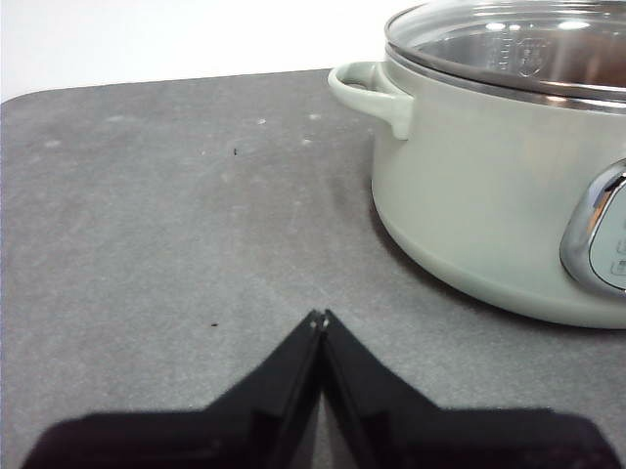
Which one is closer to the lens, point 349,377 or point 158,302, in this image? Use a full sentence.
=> When point 349,377 and point 158,302 are compared by distance to the camera, the closer is point 349,377.
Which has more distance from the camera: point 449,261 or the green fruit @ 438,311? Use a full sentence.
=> I can't tell, because I don't see any green fruit.
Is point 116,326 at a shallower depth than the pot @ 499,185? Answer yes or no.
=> No.
